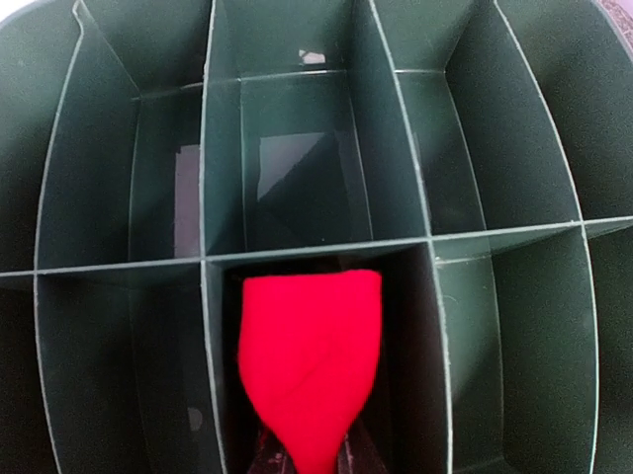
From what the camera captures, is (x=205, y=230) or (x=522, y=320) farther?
(x=522, y=320)

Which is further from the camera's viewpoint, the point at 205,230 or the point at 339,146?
the point at 339,146

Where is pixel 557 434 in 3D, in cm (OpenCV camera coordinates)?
(9.7, 7.6, 9.2)

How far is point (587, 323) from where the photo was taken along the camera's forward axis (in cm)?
8.3

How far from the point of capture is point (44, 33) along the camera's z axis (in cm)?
10.2

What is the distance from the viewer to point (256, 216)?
0.515 ft

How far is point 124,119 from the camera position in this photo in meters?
0.15

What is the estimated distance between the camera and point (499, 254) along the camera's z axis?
142 mm

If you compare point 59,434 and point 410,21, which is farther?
point 410,21

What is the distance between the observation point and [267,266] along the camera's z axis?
102 mm

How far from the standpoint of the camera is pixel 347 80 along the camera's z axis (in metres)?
0.17

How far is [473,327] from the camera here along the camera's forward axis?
0.15m

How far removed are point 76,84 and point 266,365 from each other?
125 mm

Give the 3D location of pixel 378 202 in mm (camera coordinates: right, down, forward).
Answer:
(28, -14, 136)

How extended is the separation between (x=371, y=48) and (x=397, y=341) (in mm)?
112

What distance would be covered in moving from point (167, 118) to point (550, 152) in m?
0.18

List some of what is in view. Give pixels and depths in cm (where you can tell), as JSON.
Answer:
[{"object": "plain red sock", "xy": [313, 360], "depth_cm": 7.5}, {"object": "green divided tray", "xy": [415, 148]}]

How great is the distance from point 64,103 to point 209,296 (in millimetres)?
93
